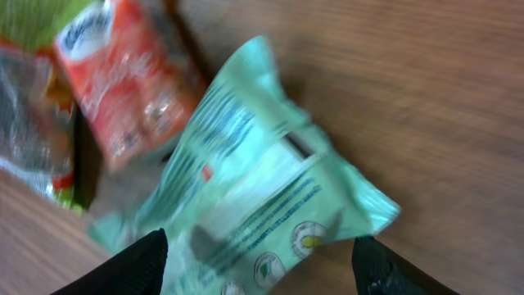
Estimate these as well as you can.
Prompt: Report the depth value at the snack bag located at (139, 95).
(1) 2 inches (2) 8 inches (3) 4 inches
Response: (3)

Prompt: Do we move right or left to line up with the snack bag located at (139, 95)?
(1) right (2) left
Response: (2)

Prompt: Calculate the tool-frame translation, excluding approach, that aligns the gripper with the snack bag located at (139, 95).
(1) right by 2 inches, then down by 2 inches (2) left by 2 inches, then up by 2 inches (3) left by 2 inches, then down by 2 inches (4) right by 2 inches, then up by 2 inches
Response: (2)

